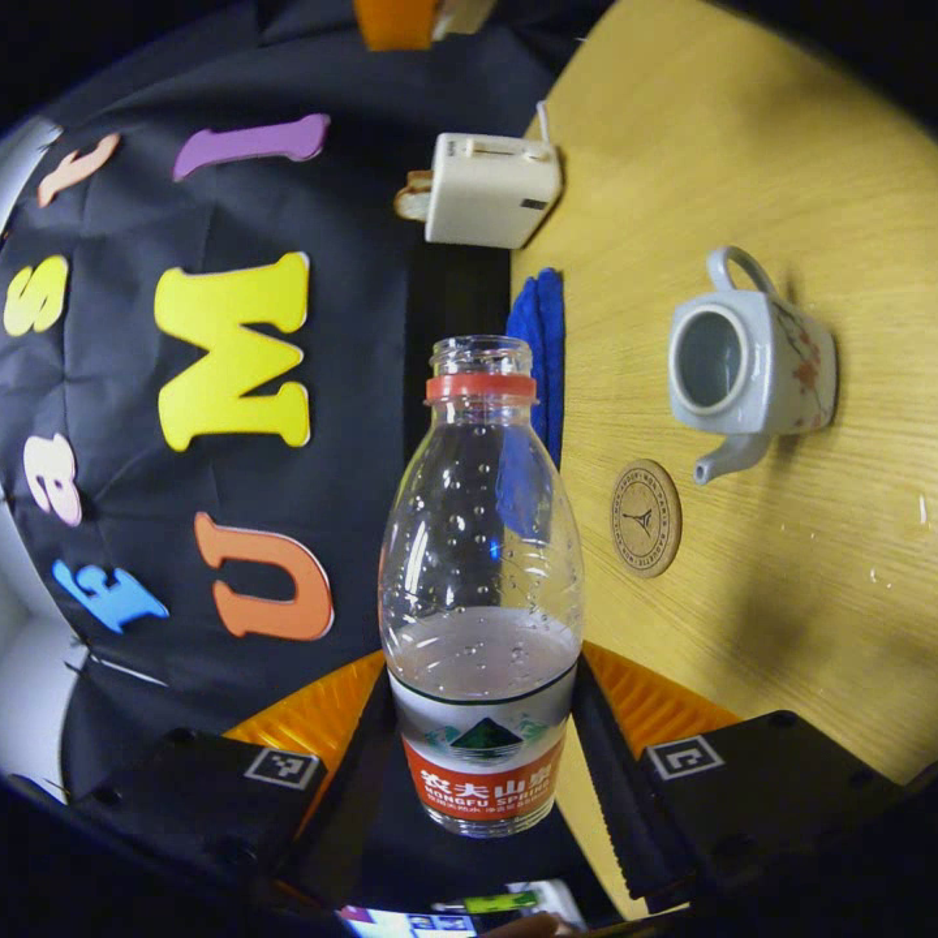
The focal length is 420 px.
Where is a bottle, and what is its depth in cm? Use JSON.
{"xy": [478, 564], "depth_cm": 9.4}
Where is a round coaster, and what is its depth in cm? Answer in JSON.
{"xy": [646, 519], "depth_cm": 28.0}
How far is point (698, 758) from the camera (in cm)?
5.7
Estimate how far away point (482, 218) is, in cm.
43.6
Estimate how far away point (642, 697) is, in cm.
9.3
